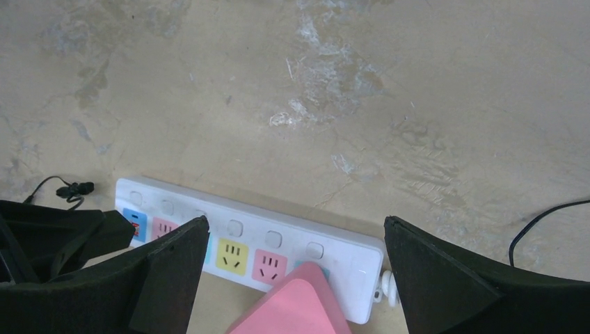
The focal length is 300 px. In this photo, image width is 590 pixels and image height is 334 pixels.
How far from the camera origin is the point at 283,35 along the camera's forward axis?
299 millimetres

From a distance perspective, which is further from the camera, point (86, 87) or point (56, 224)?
point (86, 87)

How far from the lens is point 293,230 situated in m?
0.287

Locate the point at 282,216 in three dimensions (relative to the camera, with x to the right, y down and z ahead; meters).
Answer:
(-0.019, 0.045, 0.307)

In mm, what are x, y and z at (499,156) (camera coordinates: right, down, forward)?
(171, -12, 258)

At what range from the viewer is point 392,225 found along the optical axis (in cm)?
13.6

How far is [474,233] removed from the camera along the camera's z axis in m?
0.270

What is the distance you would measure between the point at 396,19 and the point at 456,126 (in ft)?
0.362

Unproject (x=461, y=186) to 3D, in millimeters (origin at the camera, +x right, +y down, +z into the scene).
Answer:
(144, 14, 269)

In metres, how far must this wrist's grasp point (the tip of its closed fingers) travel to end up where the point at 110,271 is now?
0.085

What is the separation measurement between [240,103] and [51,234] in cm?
19.7

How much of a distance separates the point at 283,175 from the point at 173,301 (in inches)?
8.50

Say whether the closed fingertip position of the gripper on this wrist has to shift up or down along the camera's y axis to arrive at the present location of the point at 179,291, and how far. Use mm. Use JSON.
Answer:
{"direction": "down", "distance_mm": 18}

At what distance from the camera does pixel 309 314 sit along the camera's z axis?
25.9 centimetres

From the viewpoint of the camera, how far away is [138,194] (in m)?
0.334

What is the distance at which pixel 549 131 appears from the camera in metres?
0.245

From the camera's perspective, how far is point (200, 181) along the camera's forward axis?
0.345m

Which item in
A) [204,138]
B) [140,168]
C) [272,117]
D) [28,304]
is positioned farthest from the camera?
[140,168]

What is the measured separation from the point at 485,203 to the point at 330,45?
203 millimetres

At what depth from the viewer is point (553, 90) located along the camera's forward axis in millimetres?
242

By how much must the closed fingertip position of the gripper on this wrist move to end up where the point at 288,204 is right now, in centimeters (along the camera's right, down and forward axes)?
(-1.1, 0.9, 17.0)

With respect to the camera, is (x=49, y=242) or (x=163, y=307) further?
(x=49, y=242)

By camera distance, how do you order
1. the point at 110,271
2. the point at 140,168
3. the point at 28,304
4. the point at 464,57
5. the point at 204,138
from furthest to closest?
the point at 140,168
the point at 204,138
the point at 464,57
the point at 110,271
the point at 28,304

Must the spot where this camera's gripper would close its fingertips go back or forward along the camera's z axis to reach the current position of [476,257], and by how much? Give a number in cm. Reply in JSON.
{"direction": "back", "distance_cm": 5.8}

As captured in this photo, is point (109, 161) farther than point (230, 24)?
Yes

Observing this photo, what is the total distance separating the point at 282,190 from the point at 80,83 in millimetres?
298

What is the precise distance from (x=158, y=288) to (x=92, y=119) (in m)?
0.374
